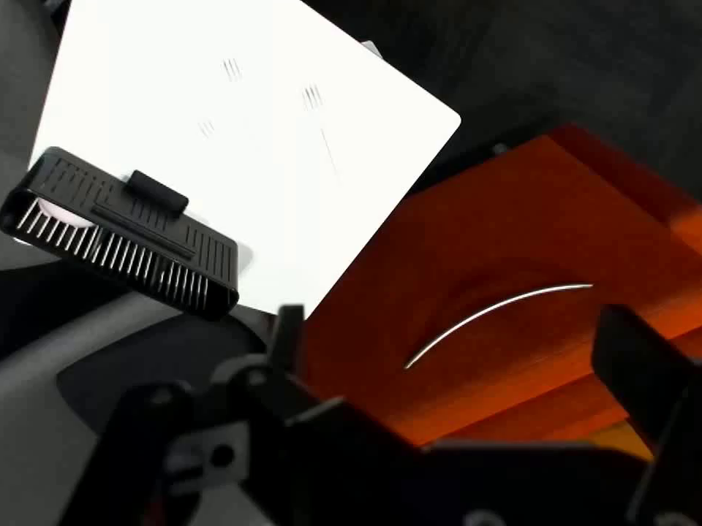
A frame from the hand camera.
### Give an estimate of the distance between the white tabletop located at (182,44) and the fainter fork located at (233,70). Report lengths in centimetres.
Close to 6.0 centimetres.

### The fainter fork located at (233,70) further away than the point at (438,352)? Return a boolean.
False

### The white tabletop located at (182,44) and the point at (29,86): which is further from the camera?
That would be the point at (29,86).

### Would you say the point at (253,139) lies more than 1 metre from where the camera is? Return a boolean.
False

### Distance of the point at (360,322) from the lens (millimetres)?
Depth: 1035 millimetres.

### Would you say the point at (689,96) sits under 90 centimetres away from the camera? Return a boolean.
False

